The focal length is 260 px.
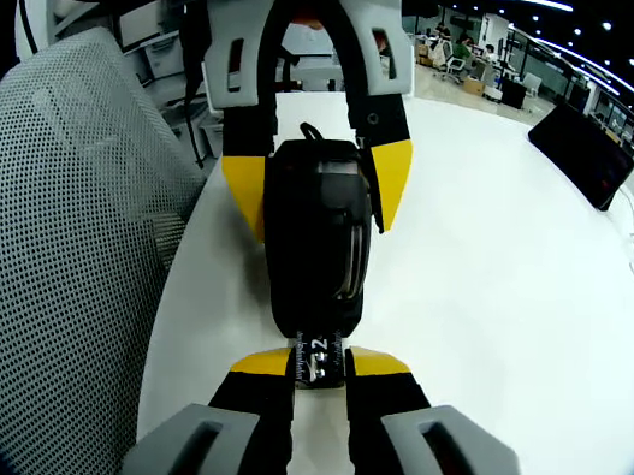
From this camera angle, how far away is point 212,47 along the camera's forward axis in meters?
0.086

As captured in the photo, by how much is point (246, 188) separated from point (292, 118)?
258 millimetres

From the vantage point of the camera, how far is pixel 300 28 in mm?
806

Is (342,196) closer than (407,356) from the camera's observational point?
Yes

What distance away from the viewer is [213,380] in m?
0.115

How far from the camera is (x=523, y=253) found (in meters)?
0.175

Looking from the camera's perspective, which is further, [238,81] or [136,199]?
[136,199]

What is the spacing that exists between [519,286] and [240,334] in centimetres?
20.5

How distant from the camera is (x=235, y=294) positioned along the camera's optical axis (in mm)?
152

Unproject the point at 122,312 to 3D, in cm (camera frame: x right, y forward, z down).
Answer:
(-13.9, 13.8, 5.5)

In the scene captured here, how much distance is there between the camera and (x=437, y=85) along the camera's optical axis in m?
2.974

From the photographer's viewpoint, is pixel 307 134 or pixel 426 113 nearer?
pixel 307 134

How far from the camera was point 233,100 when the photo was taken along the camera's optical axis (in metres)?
0.098

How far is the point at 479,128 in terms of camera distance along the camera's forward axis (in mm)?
356

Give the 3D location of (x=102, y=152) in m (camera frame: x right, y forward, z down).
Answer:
(-0.160, 0.133, -0.063)

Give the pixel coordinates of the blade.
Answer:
(318, 364)

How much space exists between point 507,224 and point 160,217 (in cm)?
31.9

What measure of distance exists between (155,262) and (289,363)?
15.1cm
